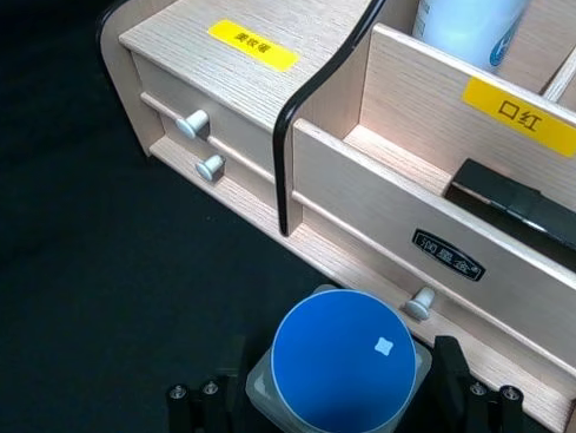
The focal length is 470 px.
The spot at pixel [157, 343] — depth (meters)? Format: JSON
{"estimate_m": 0.232}

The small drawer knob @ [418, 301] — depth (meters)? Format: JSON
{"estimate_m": 0.213}

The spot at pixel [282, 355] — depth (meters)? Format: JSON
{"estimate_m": 0.171}

